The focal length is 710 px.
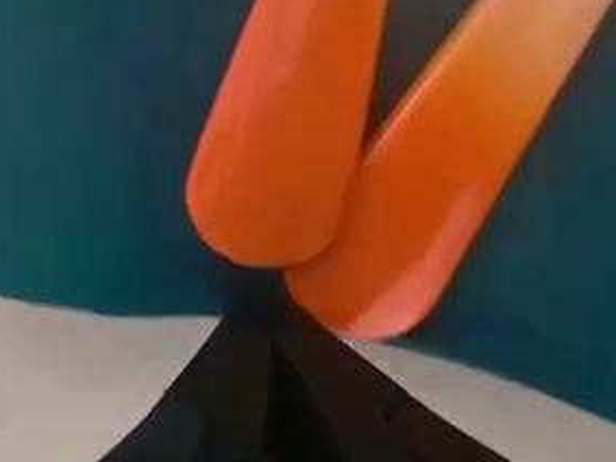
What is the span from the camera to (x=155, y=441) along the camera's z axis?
62mm

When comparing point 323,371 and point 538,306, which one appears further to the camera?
point 538,306

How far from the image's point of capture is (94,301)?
0.108 metres

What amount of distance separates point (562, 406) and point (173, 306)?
2.46 inches

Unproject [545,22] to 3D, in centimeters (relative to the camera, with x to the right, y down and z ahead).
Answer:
(2.8, -2.5, 9.0)

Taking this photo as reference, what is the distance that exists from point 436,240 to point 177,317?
0.134 ft

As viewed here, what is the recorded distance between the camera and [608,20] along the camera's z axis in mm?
91

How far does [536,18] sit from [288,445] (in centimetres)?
6.0

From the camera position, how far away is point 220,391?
0.072 metres

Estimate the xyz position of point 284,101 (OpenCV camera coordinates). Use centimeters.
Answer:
(-0.3, -1.7, 9.3)

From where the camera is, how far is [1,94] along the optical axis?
0.310 ft

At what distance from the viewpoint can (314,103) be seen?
0.307 ft

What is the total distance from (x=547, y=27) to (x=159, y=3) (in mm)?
48

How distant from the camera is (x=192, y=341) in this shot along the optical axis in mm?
113

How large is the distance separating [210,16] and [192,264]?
0.119 ft

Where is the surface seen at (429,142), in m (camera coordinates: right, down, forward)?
(0.015, -0.012, 0.096)

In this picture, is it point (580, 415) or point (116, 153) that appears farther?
point (580, 415)

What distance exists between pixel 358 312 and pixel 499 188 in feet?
0.085

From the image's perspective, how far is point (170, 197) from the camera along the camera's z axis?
0.101 meters

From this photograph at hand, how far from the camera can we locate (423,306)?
0.105m

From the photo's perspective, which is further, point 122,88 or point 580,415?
point 580,415
